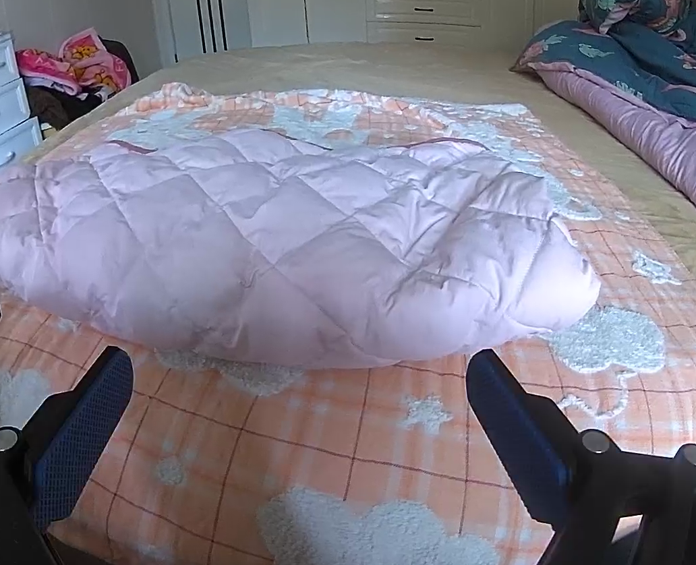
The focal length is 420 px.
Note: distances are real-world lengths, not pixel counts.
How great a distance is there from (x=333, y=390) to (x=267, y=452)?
0.066 metres

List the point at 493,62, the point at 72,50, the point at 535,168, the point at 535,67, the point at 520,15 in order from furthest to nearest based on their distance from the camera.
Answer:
the point at 520,15 → the point at 72,50 → the point at 493,62 → the point at 535,67 → the point at 535,168

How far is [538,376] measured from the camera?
28.7cm

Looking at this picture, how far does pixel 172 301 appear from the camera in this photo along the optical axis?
0.256m

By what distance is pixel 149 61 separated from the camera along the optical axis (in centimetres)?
281.0

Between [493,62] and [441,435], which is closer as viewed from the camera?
[441,435]

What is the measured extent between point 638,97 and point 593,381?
792 mm

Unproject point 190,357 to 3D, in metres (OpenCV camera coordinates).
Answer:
(-0.124, 0.062, 0.313)

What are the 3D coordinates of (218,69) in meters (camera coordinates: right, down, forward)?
(-0.440, -0.735, 1.250)

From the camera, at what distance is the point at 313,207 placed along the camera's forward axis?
301 mm

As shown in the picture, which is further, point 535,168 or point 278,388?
point 535,168

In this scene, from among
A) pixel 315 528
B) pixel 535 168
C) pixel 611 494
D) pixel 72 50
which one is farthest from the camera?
pixel 72 50

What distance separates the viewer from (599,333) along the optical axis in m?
0.307

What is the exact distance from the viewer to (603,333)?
12.03 inches

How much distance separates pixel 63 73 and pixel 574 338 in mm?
2135

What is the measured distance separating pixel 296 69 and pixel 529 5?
6.864 feet

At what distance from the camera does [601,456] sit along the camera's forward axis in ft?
0.221

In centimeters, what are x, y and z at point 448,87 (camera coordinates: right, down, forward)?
(28.1, -50.9, 99.5)

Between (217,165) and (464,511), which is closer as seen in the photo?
(464,511)

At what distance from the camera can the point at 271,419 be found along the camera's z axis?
0.273 meters

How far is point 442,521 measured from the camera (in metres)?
0.220

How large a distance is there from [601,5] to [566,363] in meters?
1.292

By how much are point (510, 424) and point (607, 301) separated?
0.326 m
